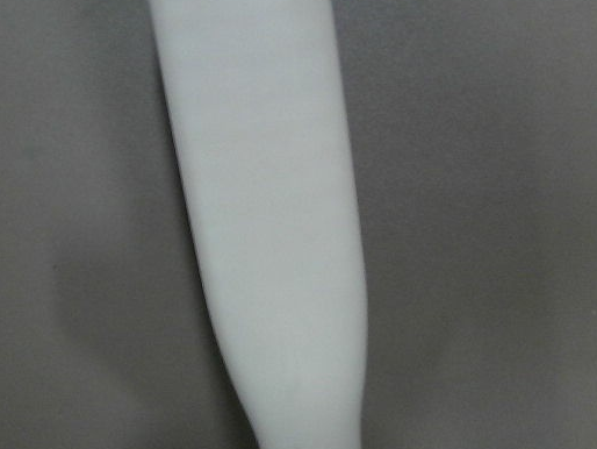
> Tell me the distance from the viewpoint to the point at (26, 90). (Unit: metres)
0.171 m
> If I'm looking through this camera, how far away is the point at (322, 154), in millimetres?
139 mm
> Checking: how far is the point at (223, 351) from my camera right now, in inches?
6.3 in
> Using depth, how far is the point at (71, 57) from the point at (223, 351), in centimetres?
10.5 cm
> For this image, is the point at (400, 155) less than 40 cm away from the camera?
yes
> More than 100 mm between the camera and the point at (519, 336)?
yes
